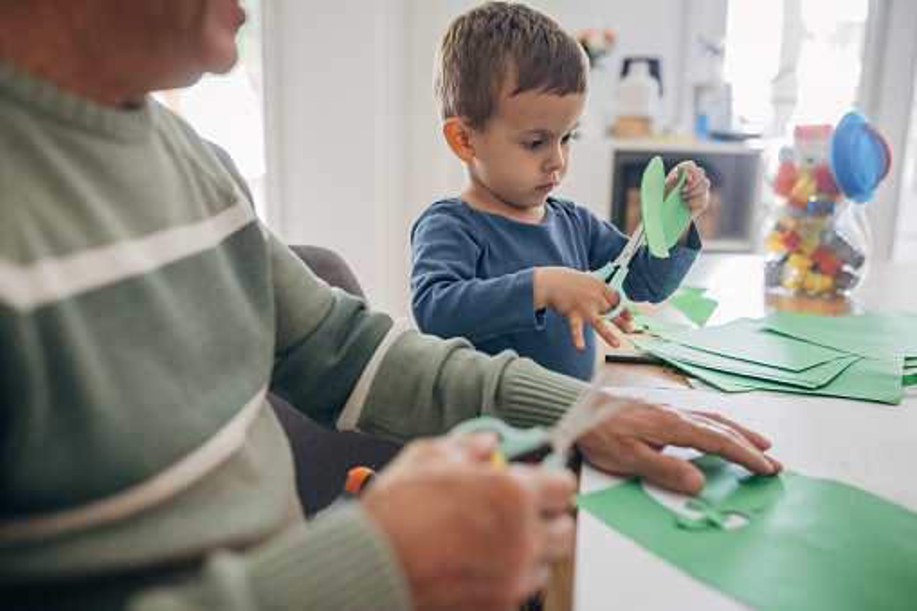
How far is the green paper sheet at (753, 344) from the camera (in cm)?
100.6
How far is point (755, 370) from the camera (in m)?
0.911
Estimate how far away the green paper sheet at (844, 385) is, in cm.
86.0
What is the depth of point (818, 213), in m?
1.354
